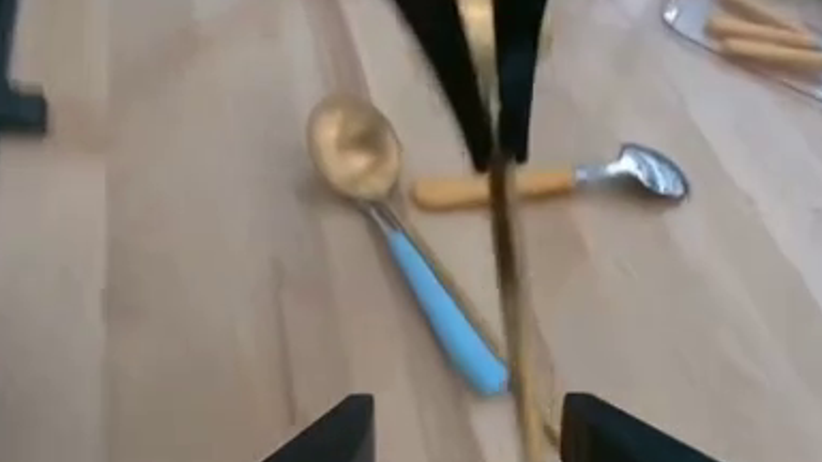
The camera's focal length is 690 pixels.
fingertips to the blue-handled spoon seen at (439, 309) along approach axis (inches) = 7.4
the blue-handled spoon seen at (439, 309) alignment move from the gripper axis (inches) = right: 0.2, down: 2.1
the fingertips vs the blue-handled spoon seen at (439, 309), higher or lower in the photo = lower
